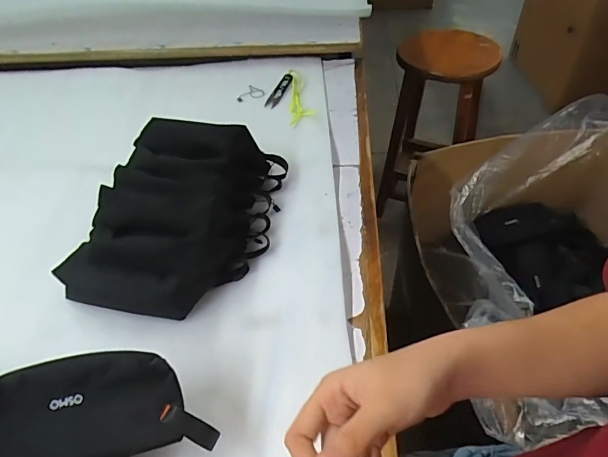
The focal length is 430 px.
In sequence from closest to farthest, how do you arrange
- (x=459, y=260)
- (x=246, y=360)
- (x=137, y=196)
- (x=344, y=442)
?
(x=344, y=442) → (x=246, y=360) → (x=137, y=196) → (x=459, y=260)

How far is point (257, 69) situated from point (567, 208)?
821 millimetres

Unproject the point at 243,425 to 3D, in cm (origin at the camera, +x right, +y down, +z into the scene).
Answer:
(-5.7, 18.6, 40.8)

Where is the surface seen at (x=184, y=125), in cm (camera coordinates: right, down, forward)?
(-16.8, -14.5, 60.7)

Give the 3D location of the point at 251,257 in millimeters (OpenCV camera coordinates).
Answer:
(-65, 36, 533)

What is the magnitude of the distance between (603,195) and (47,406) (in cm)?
117.7

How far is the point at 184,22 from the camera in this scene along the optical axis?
0.960 meters

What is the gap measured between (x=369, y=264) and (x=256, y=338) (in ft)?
0.542

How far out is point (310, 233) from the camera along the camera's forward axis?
56.6 cm

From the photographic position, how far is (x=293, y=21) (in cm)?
88.0

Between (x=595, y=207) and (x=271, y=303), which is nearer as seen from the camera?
(x=271, y=303)

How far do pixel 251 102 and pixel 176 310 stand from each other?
43.1 centimetres

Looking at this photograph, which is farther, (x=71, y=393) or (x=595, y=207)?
(x=595, y=207)

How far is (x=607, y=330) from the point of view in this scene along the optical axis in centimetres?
31.2

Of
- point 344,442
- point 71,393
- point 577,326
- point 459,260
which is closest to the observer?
point 344,442

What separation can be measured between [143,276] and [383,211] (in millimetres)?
1253

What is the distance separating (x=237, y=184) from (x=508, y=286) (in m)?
0.525

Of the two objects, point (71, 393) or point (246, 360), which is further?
point (246, 360)

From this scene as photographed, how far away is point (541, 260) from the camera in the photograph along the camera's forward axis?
3.243 ft

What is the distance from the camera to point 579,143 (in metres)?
0.954

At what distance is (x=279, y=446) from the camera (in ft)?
1.306

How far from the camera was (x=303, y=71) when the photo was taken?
82.4 cm

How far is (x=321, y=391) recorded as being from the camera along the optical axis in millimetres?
286
